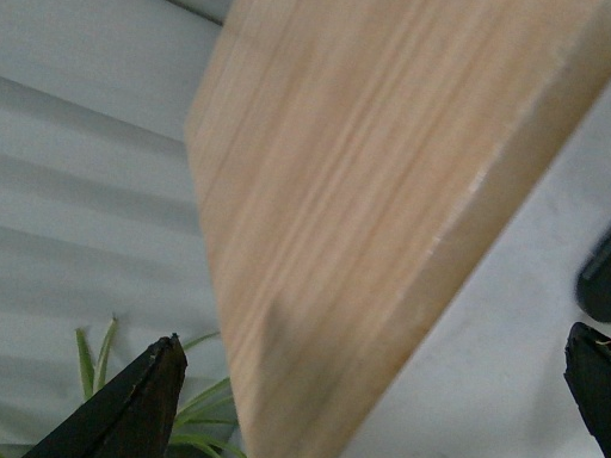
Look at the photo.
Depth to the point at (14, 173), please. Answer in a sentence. The z-distance from the camera to the point at (14, 173) is 0.346 m.
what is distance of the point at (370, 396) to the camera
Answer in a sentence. The z-distance from the camera to the point at (370, 396) is 0.093 m.
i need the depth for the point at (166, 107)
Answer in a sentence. The z-distance from the camera to the point at (166, 107) is 0.341 m.
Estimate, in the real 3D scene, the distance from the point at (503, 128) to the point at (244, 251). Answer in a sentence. Measured point to point, the point at (503, 128) and the point at (244, 251) are 0.099 m apart.
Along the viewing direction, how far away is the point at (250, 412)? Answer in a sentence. In camera coordinates, the point at (250, 412) has a depth of 0.123 m.
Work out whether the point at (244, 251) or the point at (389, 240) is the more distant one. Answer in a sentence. Comparing the point at (389, 240) and the point at (244, 251), the more distant object is the point at (244, 251).
